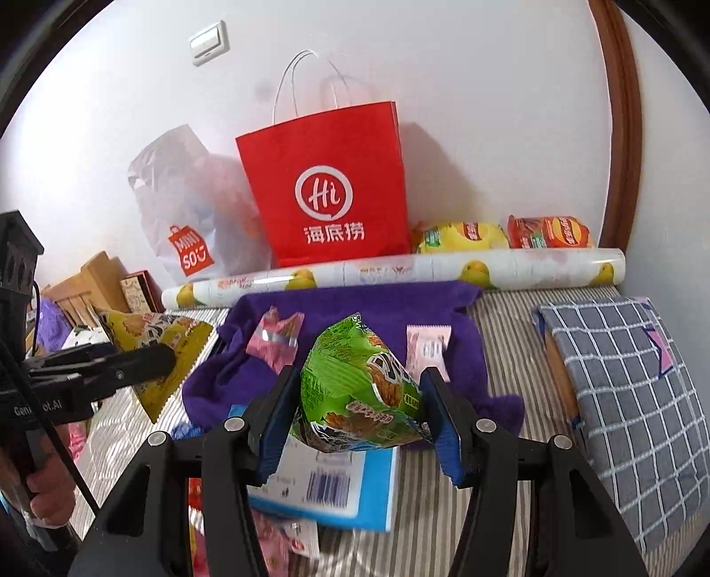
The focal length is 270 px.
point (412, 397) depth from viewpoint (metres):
0.096
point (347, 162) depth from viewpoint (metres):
0.330
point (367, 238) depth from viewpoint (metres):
0.404
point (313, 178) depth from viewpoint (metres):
0.349
